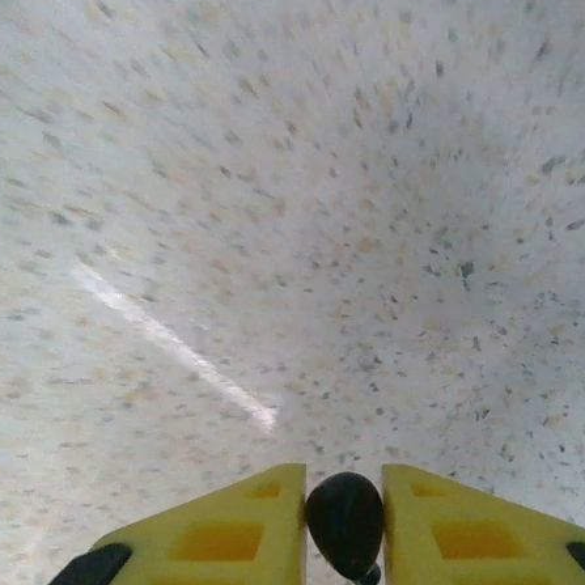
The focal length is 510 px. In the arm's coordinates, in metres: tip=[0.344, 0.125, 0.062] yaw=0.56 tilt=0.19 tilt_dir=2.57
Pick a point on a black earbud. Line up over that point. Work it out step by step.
Black earbud: at (344, 522)
Where the gripper would land: (344, 488)
Gap right in the picture ≈ 0.001 m
Gap up in the picture ≈ 0.001 m
Picture right, in the arm's axes = (cos(yaw), sin(yaw)) = (cos(0.56), sin(0.56)) = (0.847, 0.531)
Picture up, in the arm's axes = (-sin(yaw), cos(yaw)) = (-0.531, 0.847)
Move = gap right · picture right + gap up · picture up = 0.001 · (0.847, 0.531) + 0.001 · (-0.531, 0.847) = (0.000, 0.001) m
Goal = tip + move = (0.344, 0.125) + (0.000, 0.001) = (0.344, 0.126) m
Distance to move = √(0.000² + 0.001²) = 0.001 m
Lined up before the move (within 0.02 m)? 0.001 < 0.02, so yes
